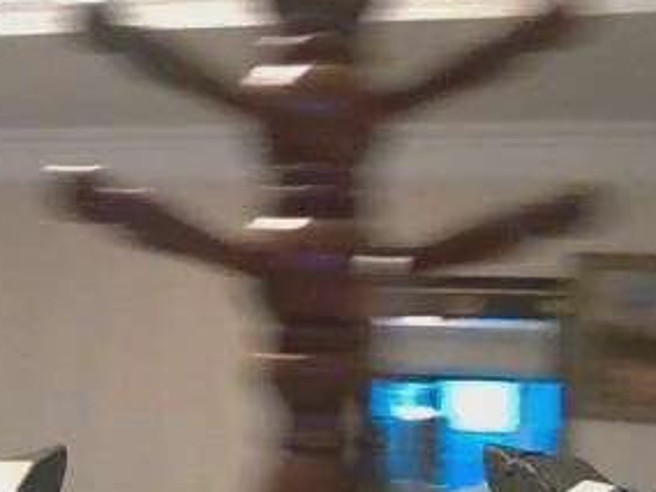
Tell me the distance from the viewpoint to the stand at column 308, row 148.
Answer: roughly 1.8 ft
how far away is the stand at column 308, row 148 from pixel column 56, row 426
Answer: roughly 10.3 ft
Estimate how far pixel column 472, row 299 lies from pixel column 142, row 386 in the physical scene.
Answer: roughly 4.1 ft
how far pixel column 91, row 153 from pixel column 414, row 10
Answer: roughly 5.1 ft
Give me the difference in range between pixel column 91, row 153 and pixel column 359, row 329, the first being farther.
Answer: roughly 10.0 ft
